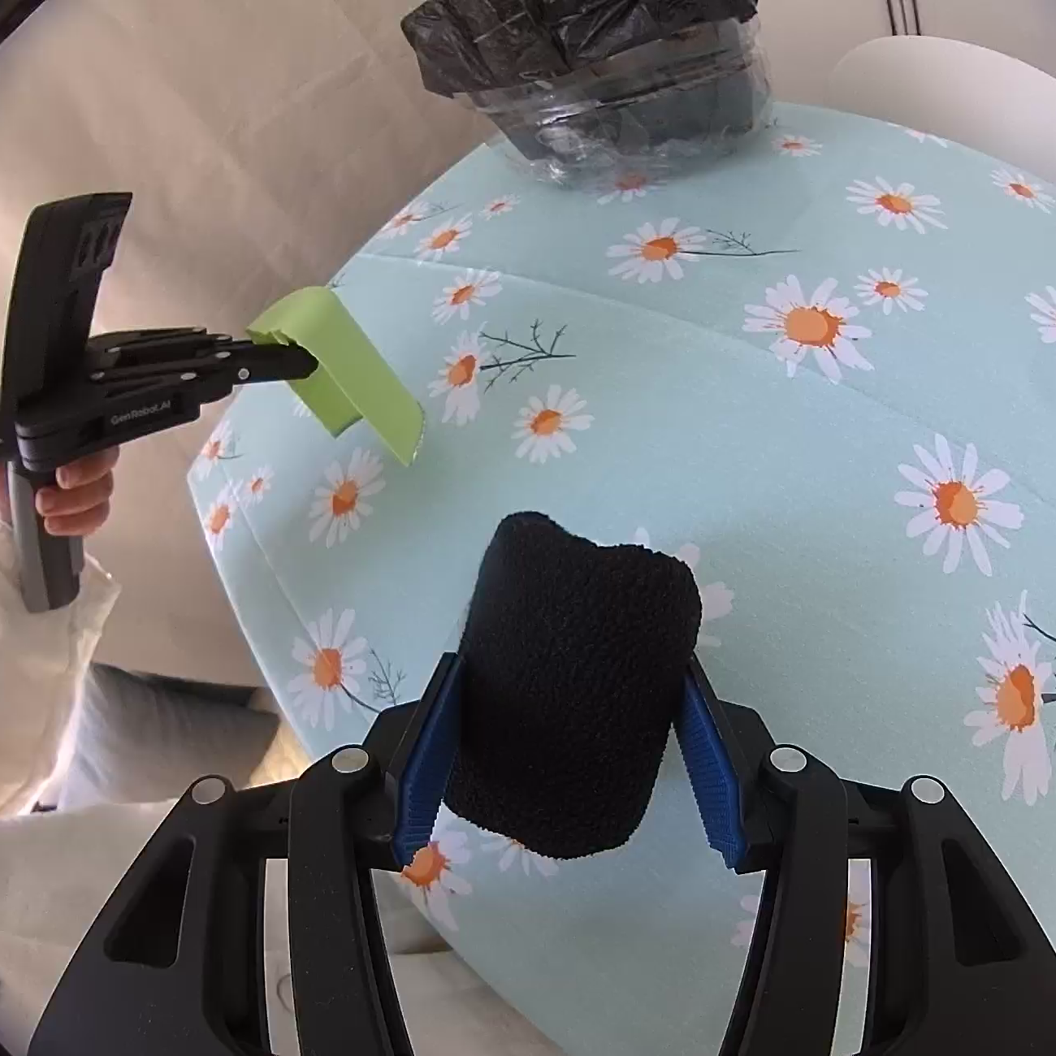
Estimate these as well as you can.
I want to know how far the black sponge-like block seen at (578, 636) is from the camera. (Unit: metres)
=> approximately 0.096 metres
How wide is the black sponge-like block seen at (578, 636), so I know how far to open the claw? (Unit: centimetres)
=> approximately 4.7 centimetres
